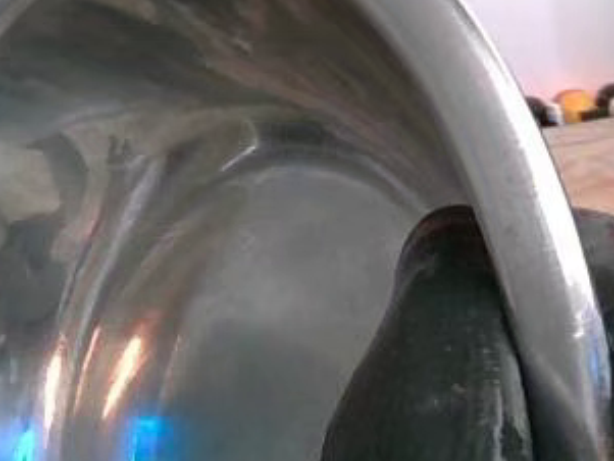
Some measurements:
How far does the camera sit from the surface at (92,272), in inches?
6.6
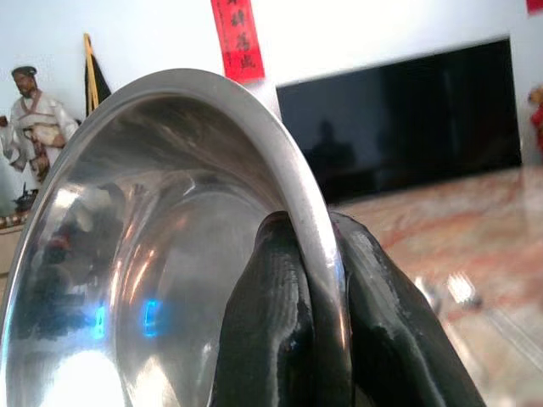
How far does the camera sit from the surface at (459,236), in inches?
28.6
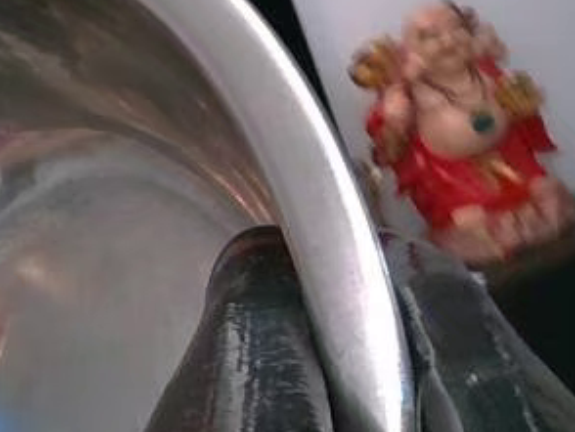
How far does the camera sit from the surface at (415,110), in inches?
47.7
